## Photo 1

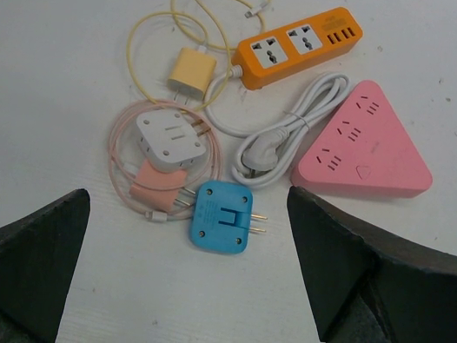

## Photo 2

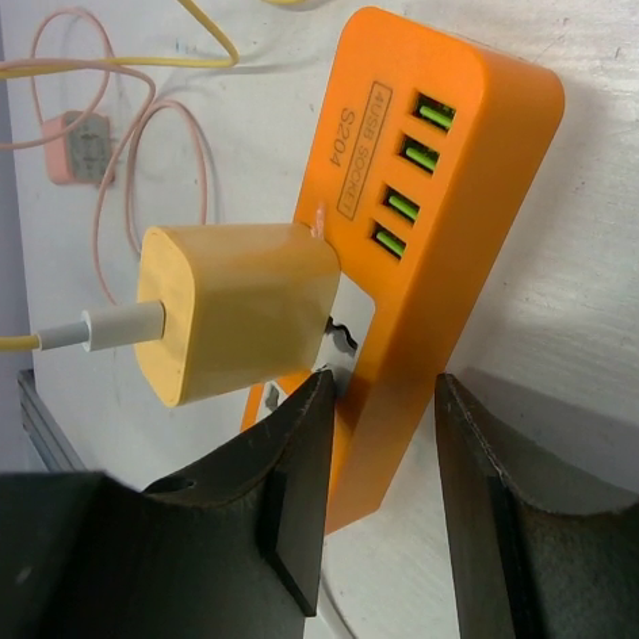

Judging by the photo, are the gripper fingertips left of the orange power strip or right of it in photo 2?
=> left
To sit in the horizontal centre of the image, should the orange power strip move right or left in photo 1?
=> left
